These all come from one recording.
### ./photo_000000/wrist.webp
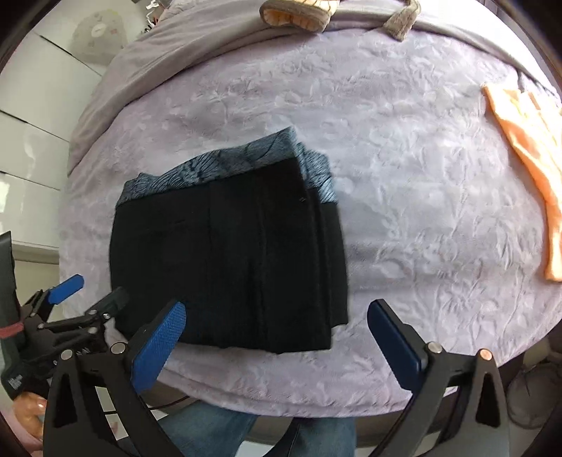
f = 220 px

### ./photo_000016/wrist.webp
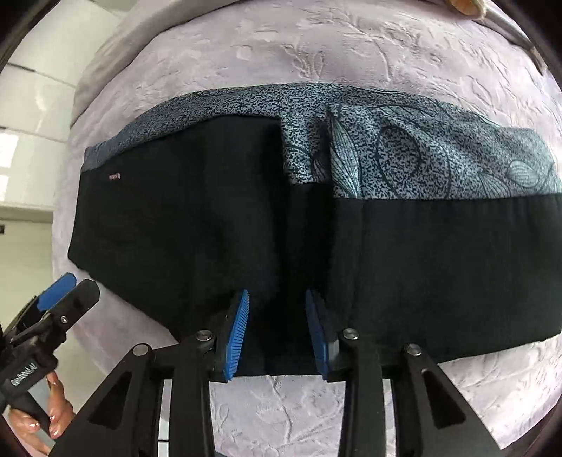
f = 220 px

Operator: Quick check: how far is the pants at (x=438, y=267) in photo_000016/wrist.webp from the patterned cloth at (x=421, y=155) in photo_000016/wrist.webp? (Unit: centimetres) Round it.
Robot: 7
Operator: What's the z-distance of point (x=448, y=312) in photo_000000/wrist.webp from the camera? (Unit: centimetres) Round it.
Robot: 14
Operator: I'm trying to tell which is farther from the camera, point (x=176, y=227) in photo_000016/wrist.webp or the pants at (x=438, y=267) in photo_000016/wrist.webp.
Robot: point (x=176, y=227) in photo_000016/wrist.webp
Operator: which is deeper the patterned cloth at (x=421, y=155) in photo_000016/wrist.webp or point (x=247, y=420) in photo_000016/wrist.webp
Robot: point (x=247, y=420) in photo_000016/wrist.webp
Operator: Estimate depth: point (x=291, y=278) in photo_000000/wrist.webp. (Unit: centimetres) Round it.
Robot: 14
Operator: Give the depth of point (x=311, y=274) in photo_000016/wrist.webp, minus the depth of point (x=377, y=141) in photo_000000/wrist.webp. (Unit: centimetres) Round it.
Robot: -6
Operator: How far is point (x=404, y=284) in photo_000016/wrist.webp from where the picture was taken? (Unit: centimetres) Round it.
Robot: 12
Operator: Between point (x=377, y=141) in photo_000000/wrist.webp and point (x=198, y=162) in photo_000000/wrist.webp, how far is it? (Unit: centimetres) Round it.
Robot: 17
